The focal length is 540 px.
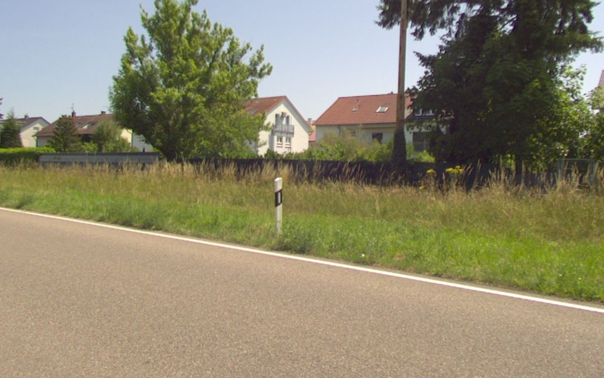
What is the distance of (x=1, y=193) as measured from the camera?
1108cm

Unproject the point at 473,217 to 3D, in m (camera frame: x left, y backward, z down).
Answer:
(-3.34, -10.62, 0.53)

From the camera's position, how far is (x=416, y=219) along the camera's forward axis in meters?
11.2

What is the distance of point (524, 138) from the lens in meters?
18.5

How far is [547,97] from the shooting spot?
16882mm

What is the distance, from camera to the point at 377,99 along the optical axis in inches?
2372

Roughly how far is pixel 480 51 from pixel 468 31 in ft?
15.0

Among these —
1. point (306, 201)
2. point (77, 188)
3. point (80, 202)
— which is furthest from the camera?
point (77, 188)

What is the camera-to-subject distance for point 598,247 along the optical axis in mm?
7970

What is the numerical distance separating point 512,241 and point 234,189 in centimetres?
880

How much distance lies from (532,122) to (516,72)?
5.47 ft

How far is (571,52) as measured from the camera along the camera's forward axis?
1956 centimetres

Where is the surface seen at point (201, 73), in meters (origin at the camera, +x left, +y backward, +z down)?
(5.69, -30.20, -6.39)

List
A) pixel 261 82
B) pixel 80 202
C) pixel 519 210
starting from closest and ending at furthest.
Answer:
pixel 519 210
pixel 80 202
pixel 261 82

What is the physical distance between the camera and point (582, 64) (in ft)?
58.7

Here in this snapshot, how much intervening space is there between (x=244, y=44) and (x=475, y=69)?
649 inches

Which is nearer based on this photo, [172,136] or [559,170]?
[559,170]

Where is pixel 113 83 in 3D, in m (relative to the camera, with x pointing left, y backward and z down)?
(11.57, -32.54, -6.32)

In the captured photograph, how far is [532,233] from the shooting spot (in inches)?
371

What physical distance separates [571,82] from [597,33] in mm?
2844

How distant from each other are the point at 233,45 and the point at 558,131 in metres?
18.2

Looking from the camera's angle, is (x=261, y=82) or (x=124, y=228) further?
(x=261, y=82)
